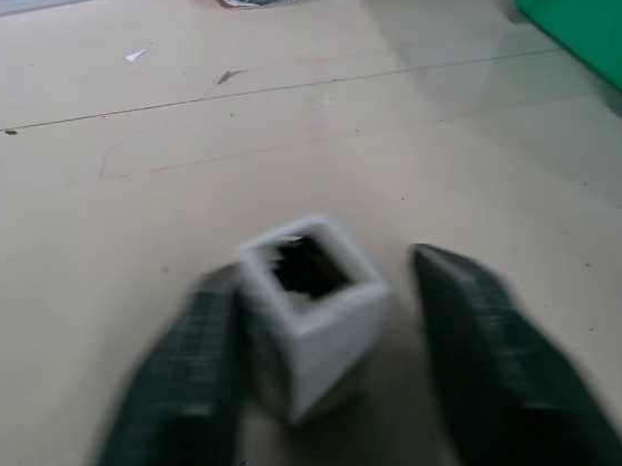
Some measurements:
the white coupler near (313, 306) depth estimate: 78 mm.
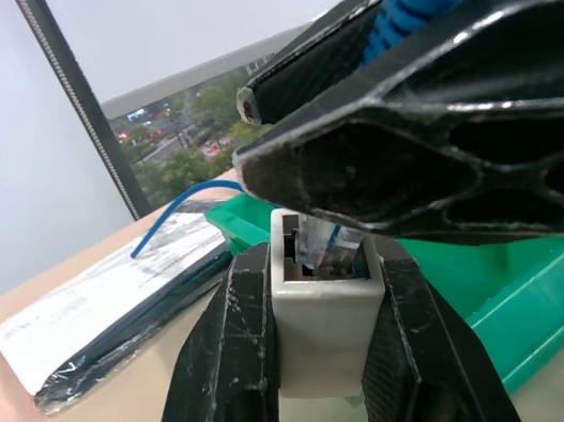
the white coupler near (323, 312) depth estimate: 67 mm.
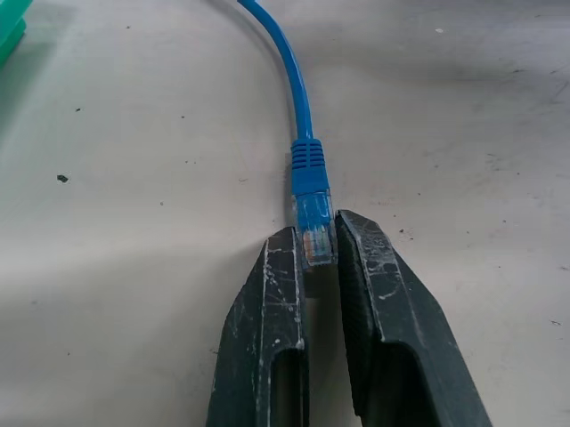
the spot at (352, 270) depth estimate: 77 mm.
